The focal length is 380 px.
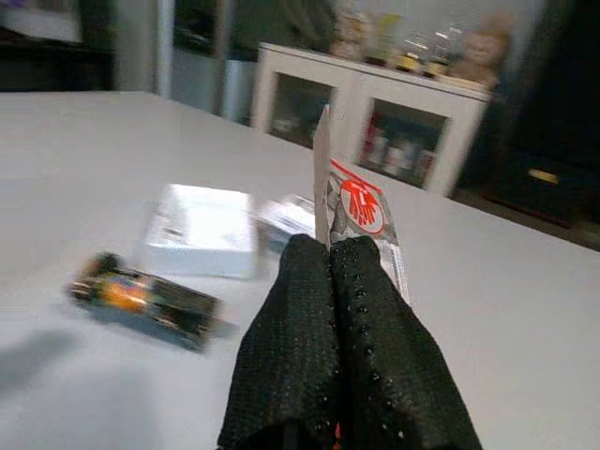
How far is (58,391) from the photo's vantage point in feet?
0.807

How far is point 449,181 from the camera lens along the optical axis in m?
1.100

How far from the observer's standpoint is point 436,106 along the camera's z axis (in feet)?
3.447

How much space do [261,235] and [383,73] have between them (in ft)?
2.724

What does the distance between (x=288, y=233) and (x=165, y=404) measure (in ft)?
0.701

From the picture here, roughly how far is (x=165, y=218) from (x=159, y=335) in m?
0.143

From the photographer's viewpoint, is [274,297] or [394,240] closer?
[274,297]

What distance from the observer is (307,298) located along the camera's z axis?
68 millimetres

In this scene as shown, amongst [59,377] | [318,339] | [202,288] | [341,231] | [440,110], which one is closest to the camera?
[318,339]

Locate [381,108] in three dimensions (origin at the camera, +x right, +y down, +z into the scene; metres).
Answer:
(0.253, -0.348, 1.162)

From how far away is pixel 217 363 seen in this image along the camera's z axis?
0.290 meters

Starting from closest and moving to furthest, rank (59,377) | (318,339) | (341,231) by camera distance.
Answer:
(318,339)
(341,231)
(59,377)

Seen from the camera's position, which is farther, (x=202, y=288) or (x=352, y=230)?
(x=202, y=288)

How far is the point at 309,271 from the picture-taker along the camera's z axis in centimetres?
7.7

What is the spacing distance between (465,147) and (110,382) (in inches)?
41.09

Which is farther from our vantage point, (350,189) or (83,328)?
(83,328)

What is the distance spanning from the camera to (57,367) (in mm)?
260

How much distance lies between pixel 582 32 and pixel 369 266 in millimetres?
1120

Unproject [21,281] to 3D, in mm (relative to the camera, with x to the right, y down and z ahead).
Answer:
(-237, 51, 322)

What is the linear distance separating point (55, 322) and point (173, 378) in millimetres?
106

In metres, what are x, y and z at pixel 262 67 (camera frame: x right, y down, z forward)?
(-0.122, -0.522, 1.284)

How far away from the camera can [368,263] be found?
0.083 m

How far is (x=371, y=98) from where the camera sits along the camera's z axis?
1.137 meters
